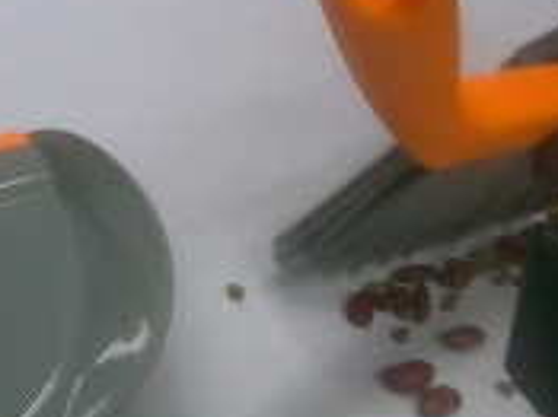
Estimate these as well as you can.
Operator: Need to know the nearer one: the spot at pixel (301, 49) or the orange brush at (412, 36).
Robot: the orange brush at (412, 36)
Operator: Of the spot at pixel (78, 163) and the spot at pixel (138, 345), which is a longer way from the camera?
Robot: the spot at pixel (78, 163)
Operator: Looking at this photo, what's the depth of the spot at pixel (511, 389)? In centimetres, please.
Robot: roughly 23.5 centimeters
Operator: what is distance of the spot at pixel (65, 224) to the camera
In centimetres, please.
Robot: roughly 23.0 centimeters
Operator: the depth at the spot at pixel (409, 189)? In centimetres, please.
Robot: roughly 22.4 centimeters
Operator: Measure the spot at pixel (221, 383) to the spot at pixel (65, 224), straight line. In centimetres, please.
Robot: roughly 7.8 centimeters
